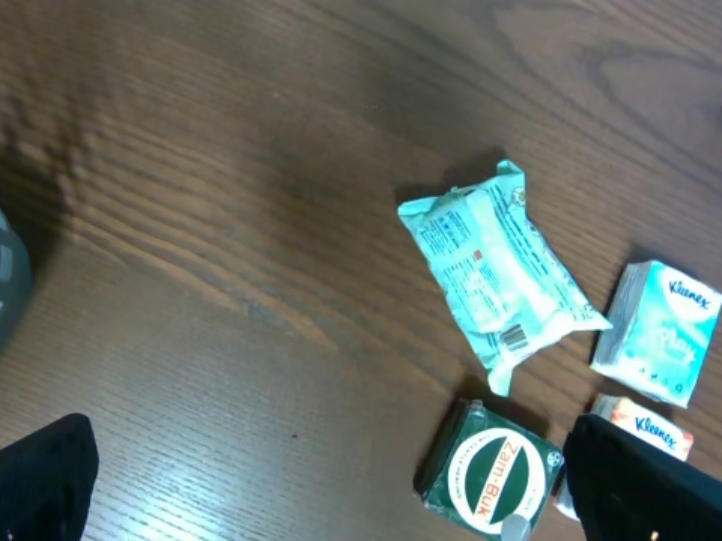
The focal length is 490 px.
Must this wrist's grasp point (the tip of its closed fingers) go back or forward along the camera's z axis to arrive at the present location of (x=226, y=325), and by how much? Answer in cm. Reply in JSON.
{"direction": "forward", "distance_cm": 19.0}

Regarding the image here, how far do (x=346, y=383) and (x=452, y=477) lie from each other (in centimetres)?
7.7

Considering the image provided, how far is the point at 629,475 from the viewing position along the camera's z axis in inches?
3.03

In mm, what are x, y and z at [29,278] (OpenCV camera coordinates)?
(-188, 5, 262)

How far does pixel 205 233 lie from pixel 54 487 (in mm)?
224

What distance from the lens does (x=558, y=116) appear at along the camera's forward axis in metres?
0.341

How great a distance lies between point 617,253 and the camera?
33.3 centimetres

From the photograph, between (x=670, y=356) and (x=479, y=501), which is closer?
(x=479, y=501)

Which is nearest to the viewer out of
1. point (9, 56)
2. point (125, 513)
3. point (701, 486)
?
point (701, 486)

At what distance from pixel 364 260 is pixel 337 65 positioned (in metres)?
0.131

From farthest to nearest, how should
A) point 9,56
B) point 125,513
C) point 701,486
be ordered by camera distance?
point 9,56 → point 125,513 → point 701,486

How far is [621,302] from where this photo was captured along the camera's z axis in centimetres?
31.4

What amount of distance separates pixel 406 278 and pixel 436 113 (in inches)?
4.44

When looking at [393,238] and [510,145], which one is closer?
[393,238]

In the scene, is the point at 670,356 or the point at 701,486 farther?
the point at 670,356

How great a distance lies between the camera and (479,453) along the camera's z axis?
27.4 cm

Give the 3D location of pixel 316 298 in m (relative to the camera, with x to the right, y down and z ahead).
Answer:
(-0.027, 0.017, 0.296)

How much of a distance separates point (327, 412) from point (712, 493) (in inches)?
9.30

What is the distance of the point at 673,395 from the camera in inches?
11.54

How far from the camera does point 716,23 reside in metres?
0.372

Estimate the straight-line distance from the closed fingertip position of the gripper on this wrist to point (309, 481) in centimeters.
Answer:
20.7

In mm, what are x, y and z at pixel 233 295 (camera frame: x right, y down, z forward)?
(-76, 15, 288)

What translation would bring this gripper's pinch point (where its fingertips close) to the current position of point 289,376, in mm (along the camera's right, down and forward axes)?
(-35, 29, 192)

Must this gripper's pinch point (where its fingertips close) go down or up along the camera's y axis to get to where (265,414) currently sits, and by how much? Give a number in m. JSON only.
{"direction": "down", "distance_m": 0.050}

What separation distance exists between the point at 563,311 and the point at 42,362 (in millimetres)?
292

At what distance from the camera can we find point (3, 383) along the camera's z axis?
0.259 metres

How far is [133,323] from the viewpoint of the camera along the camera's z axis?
27.6 centimetres
